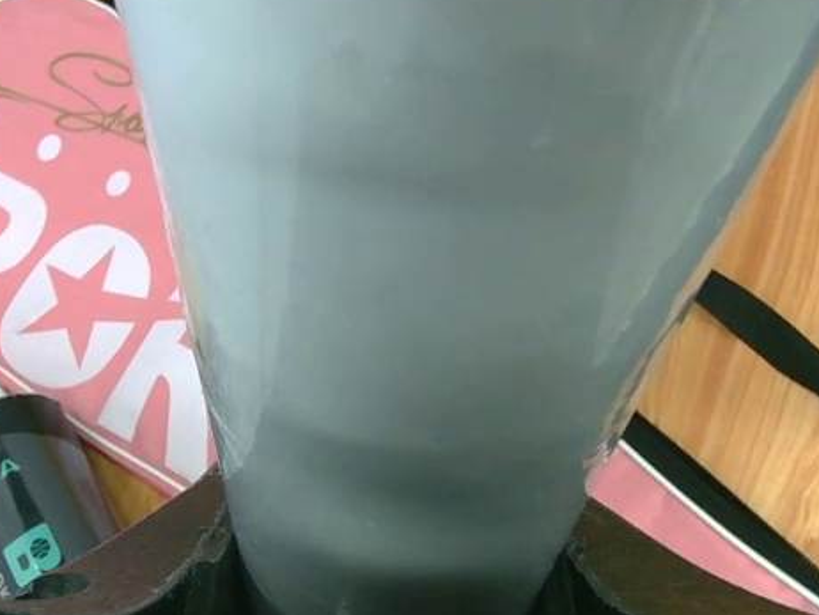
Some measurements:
**Question:** If the pink cover at pixel (27, 266) were pushed directly away from the centre of the photo, which way would it move in the image, right or left? Answer in JSON.
**Answer:** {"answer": "left"}

**Question:** If this picture were projected onto a translucent screen, which side would the pink cover at pixel (27, 266) be on for someone watching from behind it: right or left? Answer in JSON.
**Answer:** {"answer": "right"}

